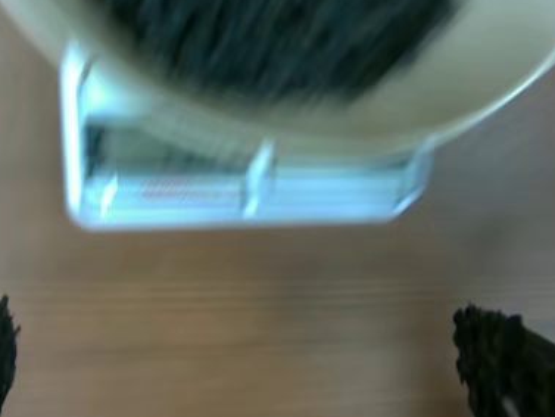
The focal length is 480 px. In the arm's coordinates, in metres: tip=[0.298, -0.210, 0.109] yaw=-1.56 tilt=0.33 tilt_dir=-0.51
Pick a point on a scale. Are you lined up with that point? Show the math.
Scale: pixel (143, 184)
Where the gripper would land: (199, 192)
Offset right in the image ≈ -0.023 m
Offset up in the image ≈ 0.008 m
Image right, in the arm's axes = (cos(yaw), sin(yaw)) = (cos(-1.56), sin(-1.56)) = (0.011, -1.000)
Image up, in the arm's axes = (-sin(yaw), cos(yaw)) = (1.000, 0.011)
Move = offset right · image right + offset up · image up = -0.023 · (0.011, -1.000) + 0.008 · (1.000, 0.011) = (0.008, 0.023) m
New position = tip + move = (0.298, -0.210) + (0.008, 0.023) = (0.306, -0.187) m
Length of the move = √(0.008² + 0.023²) = 0.024 m
Lined up (within 0.02 m)? 0.024 ≥ 0.02, so no
